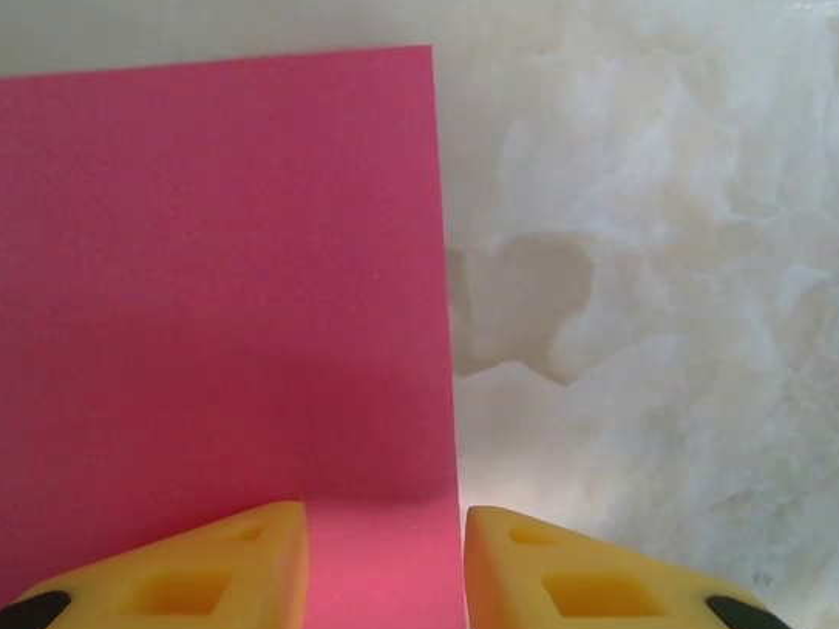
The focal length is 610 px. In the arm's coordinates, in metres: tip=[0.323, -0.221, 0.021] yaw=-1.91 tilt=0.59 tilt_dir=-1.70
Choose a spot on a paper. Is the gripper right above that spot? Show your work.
Paper: at (173, 312)
Spot straight below the gripper: (365, 510)
Offset right in the picture ≈ -0.025 m
Offset up in the picture ≈ 0.037 m
Picture right, in the arm's axes = (cos(yaw), sin(yaw)) = (cos(-1.91), sin(-1.91)) = (-0.333, -0.943)
Picture up, in the arm's axes = (-sin(yaw), cos(yaw)) = (0.943, -0.333)
Move = offset right · picture right + offset up · picture up = -0.025 · (-0.333, -0.943) + 0.037 · (0.943, -0.333) = (0.043, 0.011) m
Target = tip + move = (0.323, -0.221) + (0.043, 0.011) = (0.366, -0.210) m
Length of the move = √(0.043² + 0.011²) = 0.044 m
Lined up (within 0.02 m)? 0.044 ≥ 0.02, so no
